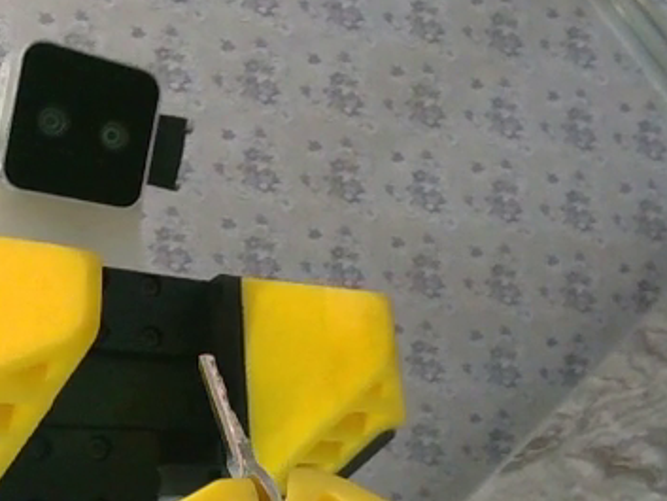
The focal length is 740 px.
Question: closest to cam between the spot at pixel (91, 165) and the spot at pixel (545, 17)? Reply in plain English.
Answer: The spot at pixel (91, 165) is closer to the camera.

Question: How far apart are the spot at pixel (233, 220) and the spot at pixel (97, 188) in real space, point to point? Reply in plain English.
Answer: Around 51.4 centimeters, point to point.

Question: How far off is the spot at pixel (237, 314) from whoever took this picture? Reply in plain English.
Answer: 20.2 centimeters, roughly.

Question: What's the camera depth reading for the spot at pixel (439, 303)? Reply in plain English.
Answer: Roughly 77.9 centimeters from the viewpoint.

